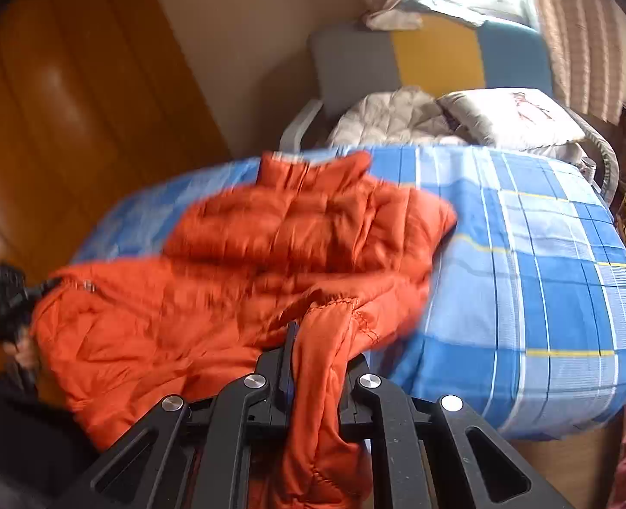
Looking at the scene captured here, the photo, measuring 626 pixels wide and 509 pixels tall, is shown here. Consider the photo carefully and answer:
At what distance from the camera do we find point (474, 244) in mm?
317

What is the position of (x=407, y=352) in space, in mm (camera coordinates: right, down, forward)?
(98, 100, 252)

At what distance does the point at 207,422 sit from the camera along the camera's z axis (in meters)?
0.063

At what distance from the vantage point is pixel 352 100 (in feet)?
3.373

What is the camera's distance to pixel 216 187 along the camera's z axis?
647 mm

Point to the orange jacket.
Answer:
(268, 244)

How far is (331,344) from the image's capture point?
93 mm

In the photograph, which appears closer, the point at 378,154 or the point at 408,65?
the point at 378,154

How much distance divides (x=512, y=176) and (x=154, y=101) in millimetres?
1719

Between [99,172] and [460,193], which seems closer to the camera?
[460,193]

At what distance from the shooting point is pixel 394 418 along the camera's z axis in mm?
62

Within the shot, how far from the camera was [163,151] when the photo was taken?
1340mm

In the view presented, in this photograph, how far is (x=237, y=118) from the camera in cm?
162.1

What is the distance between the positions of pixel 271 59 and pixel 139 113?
816 mm

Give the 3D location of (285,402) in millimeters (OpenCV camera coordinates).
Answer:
(-9, 46, 74)

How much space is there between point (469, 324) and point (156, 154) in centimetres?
164.5

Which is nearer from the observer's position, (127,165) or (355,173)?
(355,173)
